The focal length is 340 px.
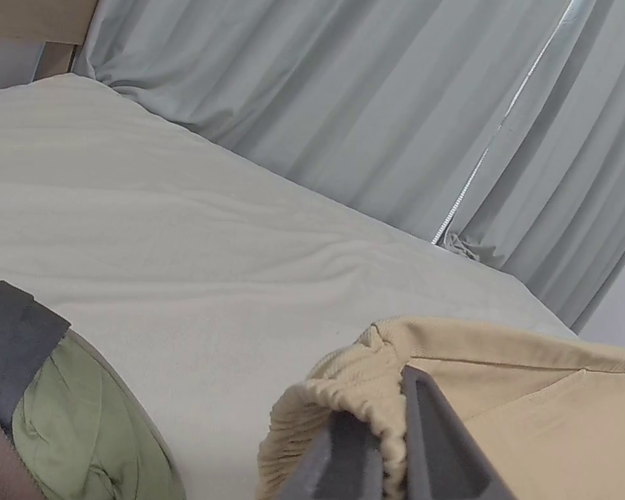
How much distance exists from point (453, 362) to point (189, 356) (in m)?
0.295

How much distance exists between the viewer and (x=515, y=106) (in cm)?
106.3

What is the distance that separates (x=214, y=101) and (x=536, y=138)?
1221 millimetres

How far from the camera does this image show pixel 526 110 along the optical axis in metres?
1.061

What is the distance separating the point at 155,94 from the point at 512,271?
1699mm

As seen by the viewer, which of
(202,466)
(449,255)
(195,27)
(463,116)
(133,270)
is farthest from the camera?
(449,255)

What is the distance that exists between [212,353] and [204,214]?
30.9cm

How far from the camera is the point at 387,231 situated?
1.144 meters

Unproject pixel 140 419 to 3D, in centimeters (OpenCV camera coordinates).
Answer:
(-12.8, 12.4, 22.9)

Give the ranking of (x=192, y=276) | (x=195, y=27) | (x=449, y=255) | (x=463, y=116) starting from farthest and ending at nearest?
(x=449, y=255), (x=463, y=116), (x=195, y=27), (x=192, y=276)

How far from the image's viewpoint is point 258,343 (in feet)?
1.311

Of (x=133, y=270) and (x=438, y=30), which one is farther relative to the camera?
(x=438, y=30)

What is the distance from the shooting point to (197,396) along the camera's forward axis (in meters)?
0.301

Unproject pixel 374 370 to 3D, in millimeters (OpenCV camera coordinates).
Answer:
(15, 31, 83)

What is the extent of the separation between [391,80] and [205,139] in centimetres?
62.5

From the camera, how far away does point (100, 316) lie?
0.314m

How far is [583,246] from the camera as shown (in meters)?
1.420

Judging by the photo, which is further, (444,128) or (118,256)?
(444,128)

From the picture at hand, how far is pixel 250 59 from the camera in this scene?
2.970 feet

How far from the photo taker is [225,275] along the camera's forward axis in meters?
0.482

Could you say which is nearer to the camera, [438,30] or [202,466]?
[202,466]

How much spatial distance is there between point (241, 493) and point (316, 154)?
3.305ft

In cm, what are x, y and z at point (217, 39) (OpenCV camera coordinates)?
(-30.8, -60.3, 87.7)
